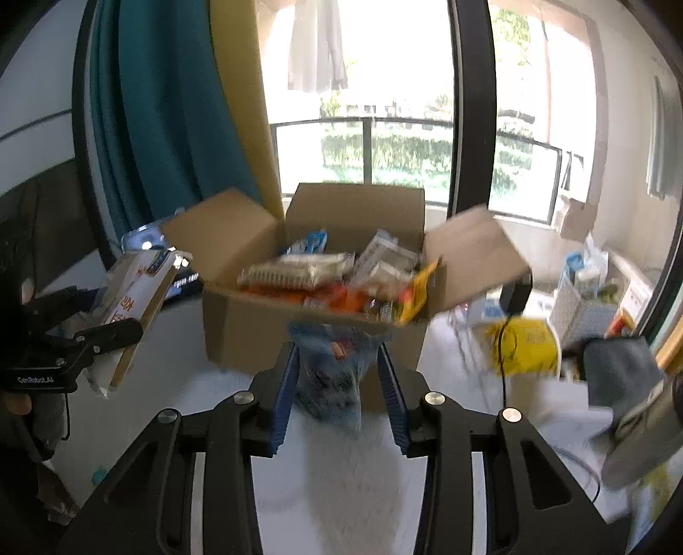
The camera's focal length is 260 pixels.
Is pixel [443, 483] less than 2 centimeters out from the lens? no
How far into the scene is pixel [412, 332], counting from the camera? Round it. approx. 24 centimeters
70 centimeters — is pixel [337, 97] closer than that to the camera? no
Please tell me whether pixel [397, 245] or pixel [280, 141] is farther from the camera. pixel [280, 141]
distance camera pixel [203, 362]
Round it. approx. 36 centimeters
